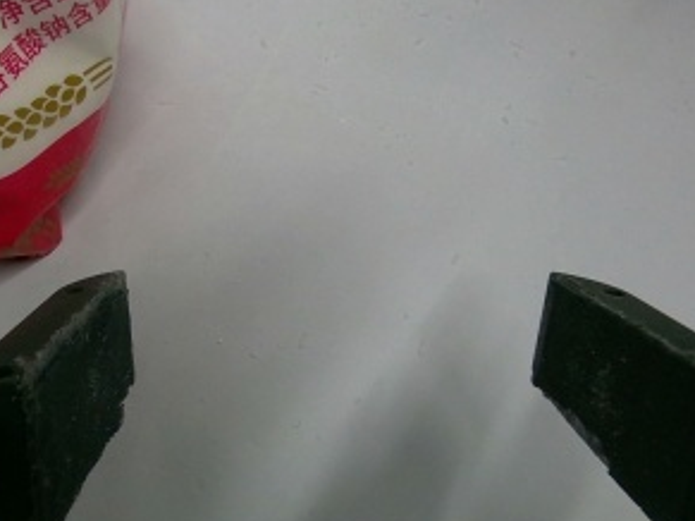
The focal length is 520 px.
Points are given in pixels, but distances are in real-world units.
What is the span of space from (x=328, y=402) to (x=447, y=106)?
0.368ft

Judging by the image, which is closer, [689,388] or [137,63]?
[689,388]

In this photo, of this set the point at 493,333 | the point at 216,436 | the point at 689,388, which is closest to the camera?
the point at 689,388

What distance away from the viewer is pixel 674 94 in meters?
0.209

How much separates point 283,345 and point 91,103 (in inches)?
2.75

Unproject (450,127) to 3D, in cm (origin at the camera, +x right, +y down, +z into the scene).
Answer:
(3.3, -4.3, 17.5)

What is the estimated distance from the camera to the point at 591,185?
6.80 inches

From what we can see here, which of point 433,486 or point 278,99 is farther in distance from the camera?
point 278,99

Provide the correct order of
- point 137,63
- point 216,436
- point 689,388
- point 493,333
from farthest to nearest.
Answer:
point 137,63 → point 493,333 → point 216,436 → point 689,388

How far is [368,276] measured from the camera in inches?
5.44

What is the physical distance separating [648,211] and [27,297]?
7.08 inches

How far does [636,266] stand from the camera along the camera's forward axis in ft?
0.520

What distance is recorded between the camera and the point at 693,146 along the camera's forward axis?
0.636 ft

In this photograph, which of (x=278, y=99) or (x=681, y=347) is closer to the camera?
(x=681, y=347)

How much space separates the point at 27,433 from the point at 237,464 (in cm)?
5.7

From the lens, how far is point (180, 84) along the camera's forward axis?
165 millimetres

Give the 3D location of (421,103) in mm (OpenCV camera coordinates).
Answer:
(24, -53, 180)

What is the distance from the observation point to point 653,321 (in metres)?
0.080

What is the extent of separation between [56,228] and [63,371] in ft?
0.232

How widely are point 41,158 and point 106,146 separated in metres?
0.047

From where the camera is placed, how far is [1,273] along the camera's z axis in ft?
0.389

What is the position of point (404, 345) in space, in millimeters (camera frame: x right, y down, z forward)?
(14, 21, 130)

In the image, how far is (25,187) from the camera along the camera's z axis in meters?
0.100
